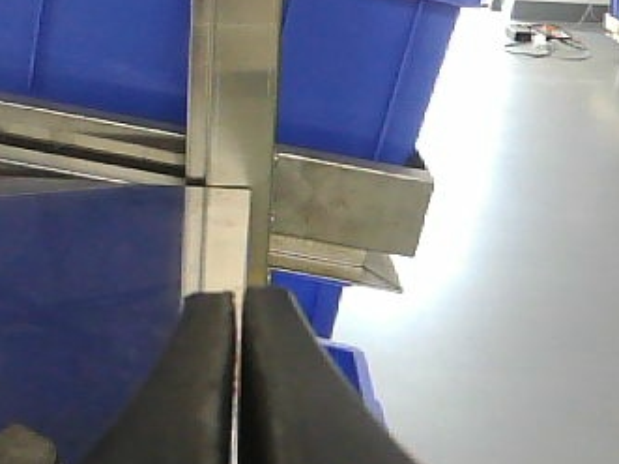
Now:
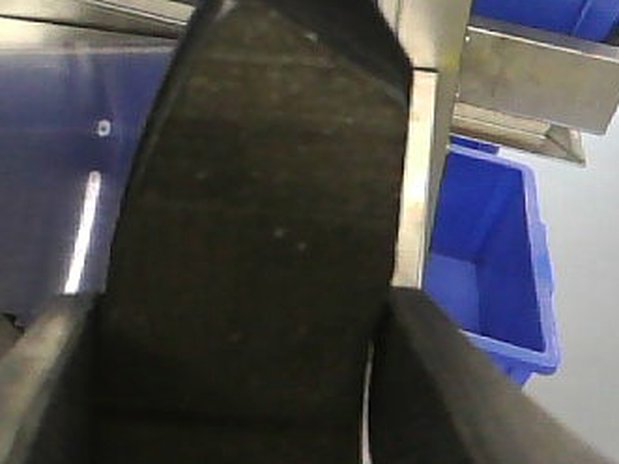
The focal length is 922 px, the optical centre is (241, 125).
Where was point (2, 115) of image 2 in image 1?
out of view
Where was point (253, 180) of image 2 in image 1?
moved
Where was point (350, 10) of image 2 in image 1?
moved
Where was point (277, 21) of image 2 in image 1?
moved
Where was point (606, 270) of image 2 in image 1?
out of view
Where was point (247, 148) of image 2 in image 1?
moved
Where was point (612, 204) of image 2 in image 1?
[448, 409]
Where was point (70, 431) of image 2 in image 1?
on the gripper
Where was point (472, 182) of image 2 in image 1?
hidden
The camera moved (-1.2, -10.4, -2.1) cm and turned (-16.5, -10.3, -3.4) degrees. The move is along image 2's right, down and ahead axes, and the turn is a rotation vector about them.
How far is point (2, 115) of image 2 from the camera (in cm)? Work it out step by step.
In image 1: out of view, so can't triangulate
Depth: about 61.3 cm
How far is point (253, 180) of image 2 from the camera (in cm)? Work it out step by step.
In image 1: it moved, so can't triangulate
Depth: about 10.7 cm
